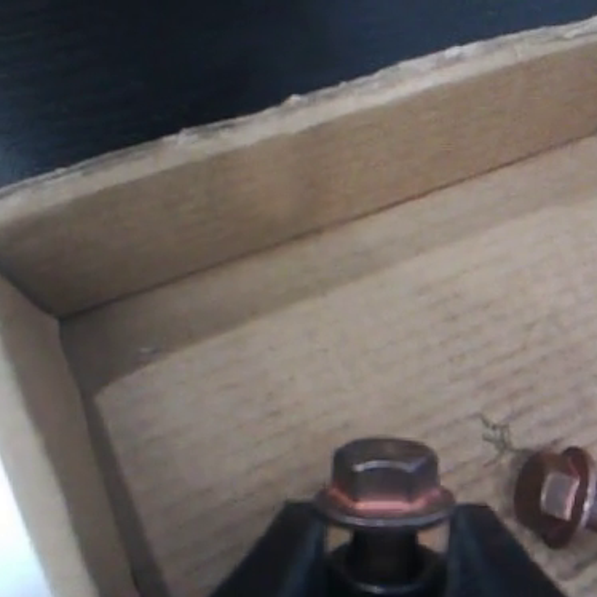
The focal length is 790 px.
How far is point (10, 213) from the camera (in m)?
0.12
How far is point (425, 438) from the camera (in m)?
0.17
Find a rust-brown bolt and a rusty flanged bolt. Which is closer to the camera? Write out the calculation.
Rust-brown bolt: at (562, 498), depth ≈ 15.3 cm
Rusty flanged bolt: at (385, 478), depth ≈ 10.8 cm
Depths: 10.8 < 15.3
Answer: rusty flanged bolt
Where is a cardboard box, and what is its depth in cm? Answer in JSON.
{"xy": [580, 232], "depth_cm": 19.0}
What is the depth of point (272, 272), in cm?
16.8
